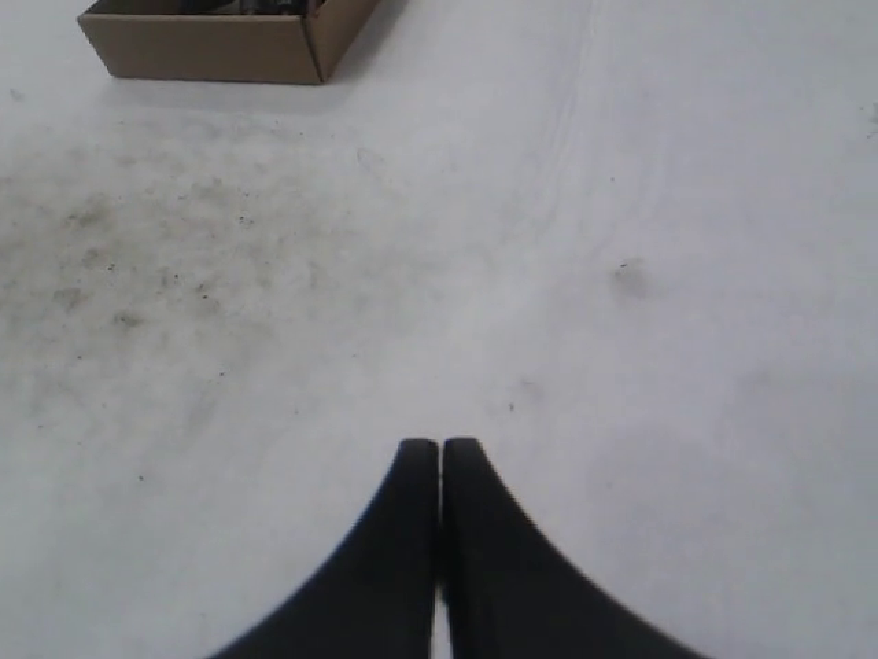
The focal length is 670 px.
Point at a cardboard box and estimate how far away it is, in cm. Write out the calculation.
Location: (141, 37)
Edge pixels: (91, 41), (351, 41)
Span in the image = 351 - 91 = 260 px
True span ~ 16.1 cm
Depth = focal length * true span / span in the image = 670 * 16.1 / 260 = 41.5 cm
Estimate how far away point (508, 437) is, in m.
0.23
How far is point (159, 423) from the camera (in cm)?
25.3
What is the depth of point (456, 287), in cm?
27.7
